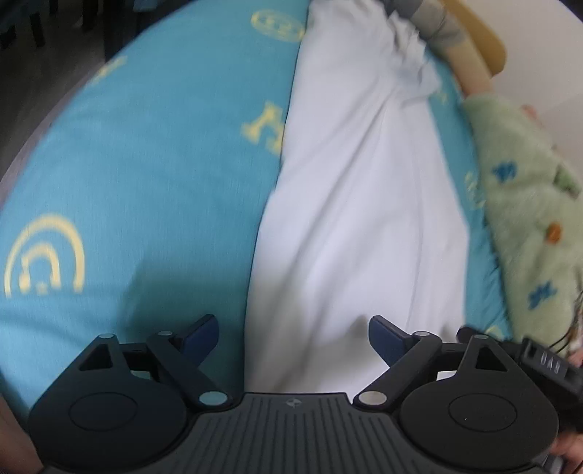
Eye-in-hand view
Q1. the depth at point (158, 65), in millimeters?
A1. The depth is 183 mm.

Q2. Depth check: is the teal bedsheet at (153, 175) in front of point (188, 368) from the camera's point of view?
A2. nope

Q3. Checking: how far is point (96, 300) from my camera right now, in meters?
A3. Point (96, 300) sits about 0.126 m away.

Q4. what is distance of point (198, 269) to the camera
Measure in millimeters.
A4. About 160 mm from the camera.

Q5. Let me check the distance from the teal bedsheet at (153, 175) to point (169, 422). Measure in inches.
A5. I'd say 6.3 in.

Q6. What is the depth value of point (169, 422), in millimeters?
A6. Somewhere near 47 mm.

